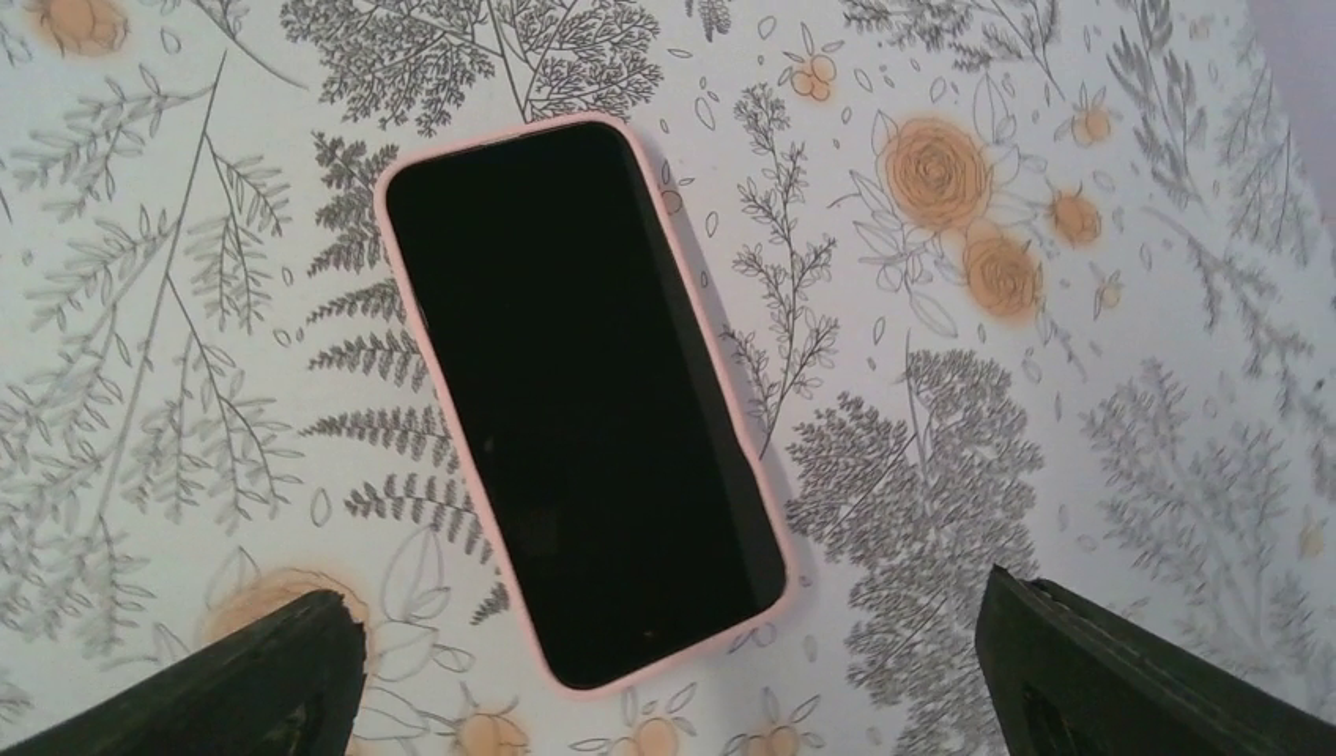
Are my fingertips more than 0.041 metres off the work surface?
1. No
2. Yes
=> 2
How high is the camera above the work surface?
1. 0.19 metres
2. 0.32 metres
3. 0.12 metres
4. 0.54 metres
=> 1
